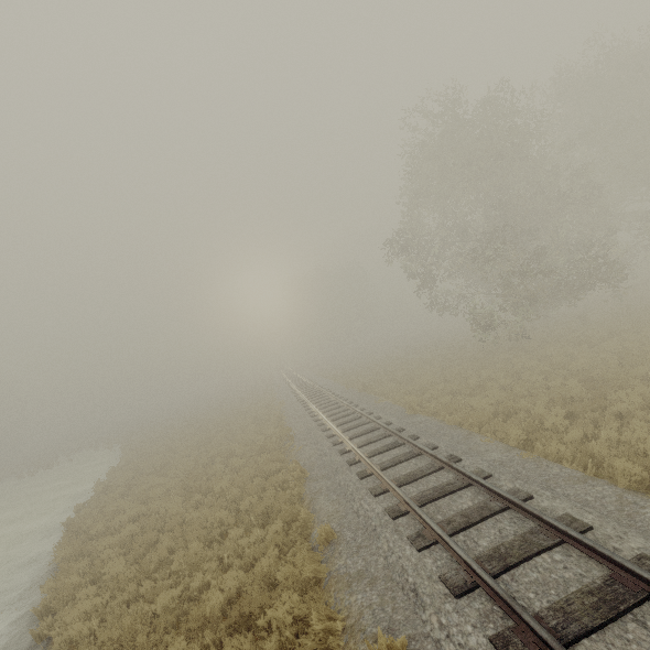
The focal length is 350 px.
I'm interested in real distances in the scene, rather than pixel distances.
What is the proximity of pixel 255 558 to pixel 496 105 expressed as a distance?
2621 centimetres

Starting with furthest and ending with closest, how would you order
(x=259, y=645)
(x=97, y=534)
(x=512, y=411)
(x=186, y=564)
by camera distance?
(x=97, y=534)
(x=512, y=411)
(x=186, y=564)
(x=259, y=645)

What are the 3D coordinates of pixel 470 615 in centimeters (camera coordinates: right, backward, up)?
(196, -474, -391)

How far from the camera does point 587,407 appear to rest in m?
10.6

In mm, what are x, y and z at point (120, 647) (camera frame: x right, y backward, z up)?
(-3907, -6781, -6176)

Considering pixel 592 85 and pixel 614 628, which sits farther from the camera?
pixel 592 85

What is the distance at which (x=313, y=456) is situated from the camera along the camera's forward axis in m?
13.5

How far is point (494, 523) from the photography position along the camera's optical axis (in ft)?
20.9

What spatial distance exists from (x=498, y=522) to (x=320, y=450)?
8375mm

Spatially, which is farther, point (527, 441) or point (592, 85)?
point (592, 85)

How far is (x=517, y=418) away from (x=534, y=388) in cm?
338

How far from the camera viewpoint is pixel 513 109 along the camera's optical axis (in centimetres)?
2072

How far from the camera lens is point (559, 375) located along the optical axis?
49.2 ft

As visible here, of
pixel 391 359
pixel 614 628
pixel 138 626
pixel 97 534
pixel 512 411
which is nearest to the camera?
pixel 614 628

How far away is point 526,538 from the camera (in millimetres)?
5719

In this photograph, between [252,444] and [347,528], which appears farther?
[252,444]

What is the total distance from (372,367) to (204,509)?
74.3ft

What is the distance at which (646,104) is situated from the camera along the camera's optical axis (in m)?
24.9
